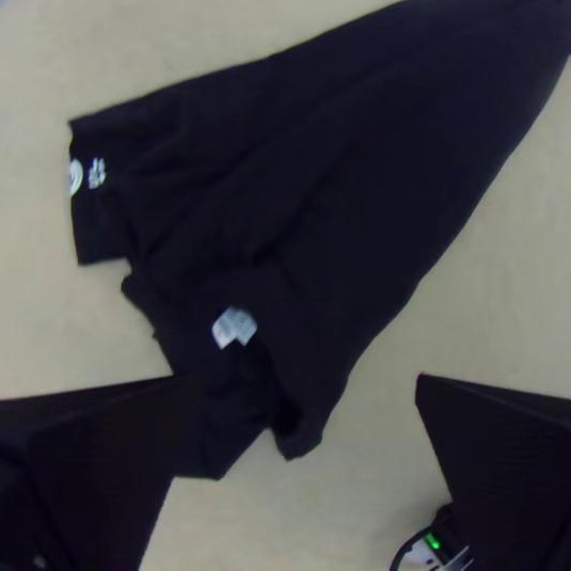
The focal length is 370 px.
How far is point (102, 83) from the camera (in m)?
0.214
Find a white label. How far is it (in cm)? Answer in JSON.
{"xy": [233, 327], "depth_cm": 22.7}
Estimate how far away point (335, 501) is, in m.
0.261
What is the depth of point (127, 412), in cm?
6.7
